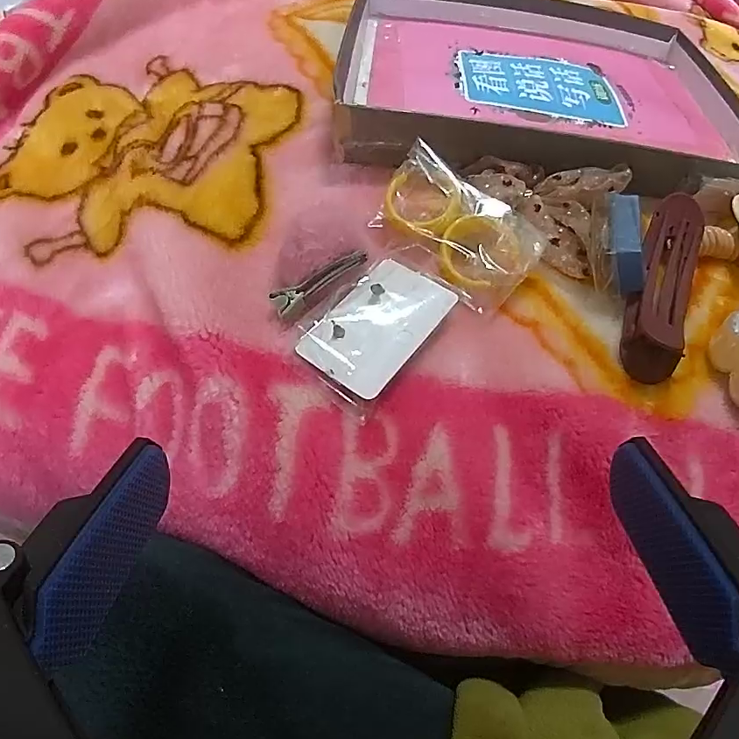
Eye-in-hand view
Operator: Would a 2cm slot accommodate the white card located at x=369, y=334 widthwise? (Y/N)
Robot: N.
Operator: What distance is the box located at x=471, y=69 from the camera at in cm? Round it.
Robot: About 38cm.
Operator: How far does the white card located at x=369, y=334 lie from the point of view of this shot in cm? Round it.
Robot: About 22cm.
